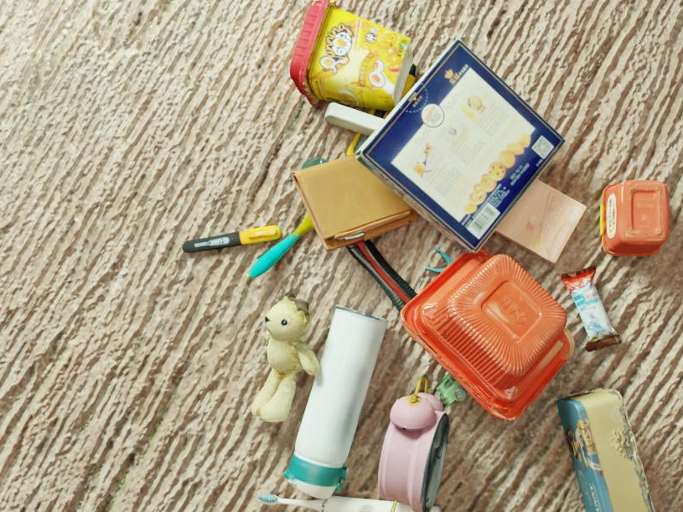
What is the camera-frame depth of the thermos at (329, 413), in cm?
92.2
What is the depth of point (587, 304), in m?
0.95
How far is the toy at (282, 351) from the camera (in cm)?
91.4
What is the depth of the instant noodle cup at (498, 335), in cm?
90.0
